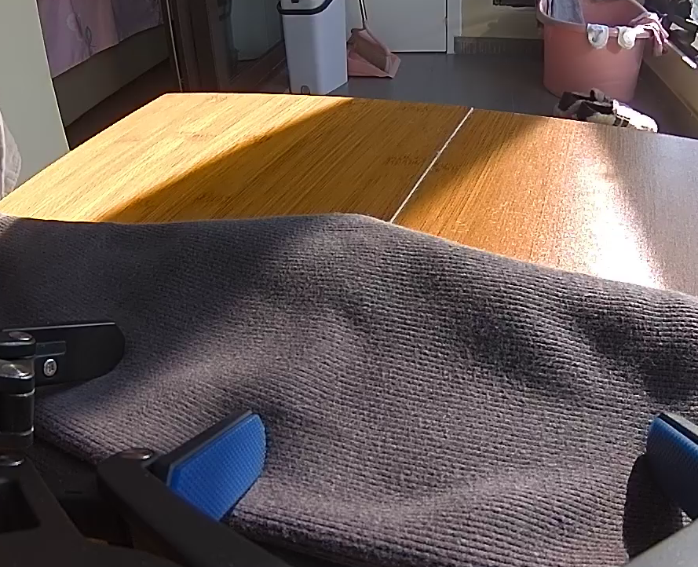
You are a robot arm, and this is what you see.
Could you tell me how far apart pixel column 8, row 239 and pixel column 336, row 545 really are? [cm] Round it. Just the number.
21
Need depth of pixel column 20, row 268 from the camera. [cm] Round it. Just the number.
23
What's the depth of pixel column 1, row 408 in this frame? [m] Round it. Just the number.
0.14
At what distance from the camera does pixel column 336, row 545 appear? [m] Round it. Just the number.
0.12
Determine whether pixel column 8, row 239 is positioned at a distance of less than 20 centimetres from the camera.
No
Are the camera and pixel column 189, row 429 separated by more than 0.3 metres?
No
